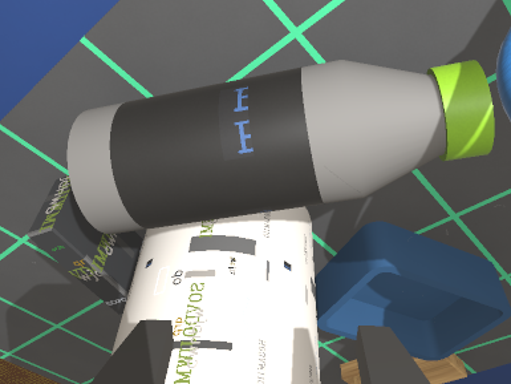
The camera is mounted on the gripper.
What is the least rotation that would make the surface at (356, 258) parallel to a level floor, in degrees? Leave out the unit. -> 90
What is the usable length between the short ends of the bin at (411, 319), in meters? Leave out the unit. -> 0.070
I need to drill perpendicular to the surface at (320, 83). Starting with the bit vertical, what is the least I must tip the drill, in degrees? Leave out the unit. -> 80
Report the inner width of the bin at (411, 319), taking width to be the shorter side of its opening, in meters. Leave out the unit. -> 0.051
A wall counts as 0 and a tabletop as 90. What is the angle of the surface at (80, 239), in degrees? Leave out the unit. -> 0
